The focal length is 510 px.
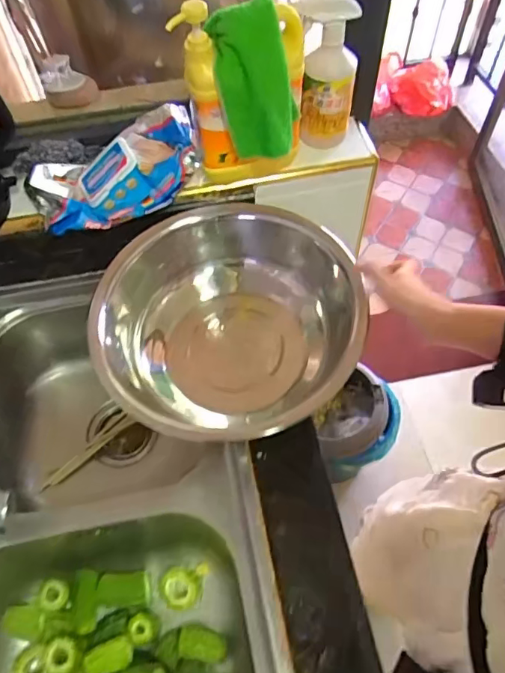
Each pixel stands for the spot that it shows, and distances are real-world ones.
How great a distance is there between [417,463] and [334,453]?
0.557m

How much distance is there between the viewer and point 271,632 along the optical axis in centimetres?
52.4

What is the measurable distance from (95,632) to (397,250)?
1591 millimetres

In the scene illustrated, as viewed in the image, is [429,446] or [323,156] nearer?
[323,156]

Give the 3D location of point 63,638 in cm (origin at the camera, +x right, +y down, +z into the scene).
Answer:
(-21.9, 34.7, 61.5)

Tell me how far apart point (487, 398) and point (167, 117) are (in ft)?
1.829

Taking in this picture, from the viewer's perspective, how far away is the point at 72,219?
2.277ft

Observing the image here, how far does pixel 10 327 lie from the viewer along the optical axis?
73.8cm

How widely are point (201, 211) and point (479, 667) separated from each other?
1.778 ft

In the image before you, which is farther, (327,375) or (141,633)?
(141,633)

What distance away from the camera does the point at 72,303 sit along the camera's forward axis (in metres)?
0.764

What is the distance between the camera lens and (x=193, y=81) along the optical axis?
60.9 centimetres

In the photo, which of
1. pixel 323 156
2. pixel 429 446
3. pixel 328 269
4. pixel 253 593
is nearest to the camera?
pixel 253 593

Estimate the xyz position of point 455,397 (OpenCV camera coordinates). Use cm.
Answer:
(60.0, 17.9, 153.4)

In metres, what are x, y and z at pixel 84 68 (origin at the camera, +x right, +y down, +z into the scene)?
(-0.345, -0.549, 1.009)

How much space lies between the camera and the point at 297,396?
520mm

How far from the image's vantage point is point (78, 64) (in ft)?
3.343

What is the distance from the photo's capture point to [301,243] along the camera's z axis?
25.60 inches

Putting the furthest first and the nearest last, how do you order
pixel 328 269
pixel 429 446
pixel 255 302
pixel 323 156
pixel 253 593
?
pixel 429 446, pixel 323 156, pixel 255 302, pixel 328 269, pixel 253 593

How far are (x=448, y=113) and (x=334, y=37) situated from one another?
1.801 metres

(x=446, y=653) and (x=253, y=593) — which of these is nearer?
(x=446, y=653)

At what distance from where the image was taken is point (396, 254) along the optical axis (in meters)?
1.870

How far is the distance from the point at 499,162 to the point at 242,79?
69.84 inches
